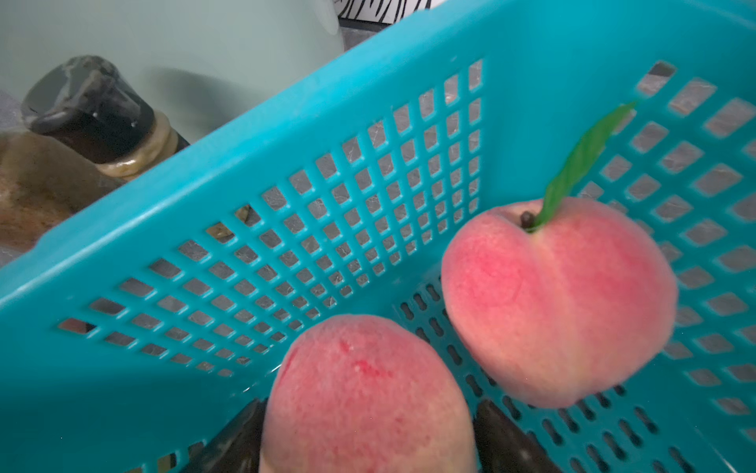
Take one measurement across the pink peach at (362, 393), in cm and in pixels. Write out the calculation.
Actual size ≈ 5.8 cm
Endpoints: (271, 393), (462, 393)
Size in the image = 462 - 271 = 191 px
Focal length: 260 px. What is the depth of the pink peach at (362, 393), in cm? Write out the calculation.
Depth = focal length · actual size / size in the image = 260 · 5.8 / 191 = 7.9 cm
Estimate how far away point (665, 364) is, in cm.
11.4
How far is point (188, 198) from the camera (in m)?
0.08
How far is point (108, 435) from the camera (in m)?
0.10
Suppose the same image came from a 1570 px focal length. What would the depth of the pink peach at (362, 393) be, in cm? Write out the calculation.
Depth = focal length · actual size / size in the image = 1570 · 5.8 / 191 = 47.7 cm
